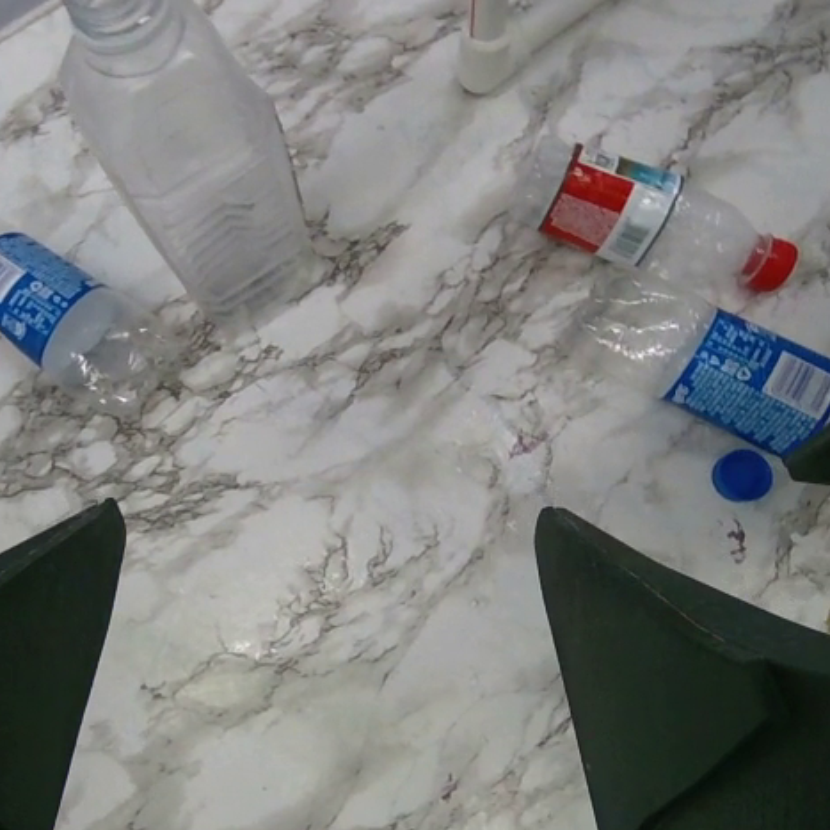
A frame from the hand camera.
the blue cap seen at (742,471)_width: 33 millimetres
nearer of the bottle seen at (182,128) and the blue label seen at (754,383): The bottle
